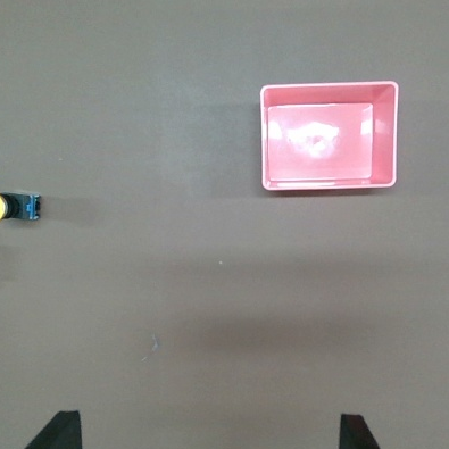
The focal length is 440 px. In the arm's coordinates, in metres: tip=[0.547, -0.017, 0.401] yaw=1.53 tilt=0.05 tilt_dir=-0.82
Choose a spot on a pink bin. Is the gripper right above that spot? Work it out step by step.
Pink bin: pixel (329, 136)
Where the gripper would land: (243, 264)
Error right in the picture ≈ 0.105 m
Error up in the picture ≈ 0.156 m
Picture right, in the arm's axes = (cos(yaw), sin(yaw)) = (cos(1.53), sin(1.53)) = (0.041, 0.999)
Picture up, in the arm's axes = (-sin(yaw), cos(yaw)) = (-0.999, 0.041)
Move = error right · picture right + error up · picture up = 0.105 · (0.041, 0.999) + 0.156 · (-0.999, 0.041) = (-0.152, 0.111) m
Target = tip + move = (0.547, -0.017) + (-0.152, 0.111) = (0.395, 0.094) m
Length of the move = √((-0.152)² + 0.111²) = 0.188 m
Lined up (within 0.02 m)? 0.188 ≥ 0.02, so no
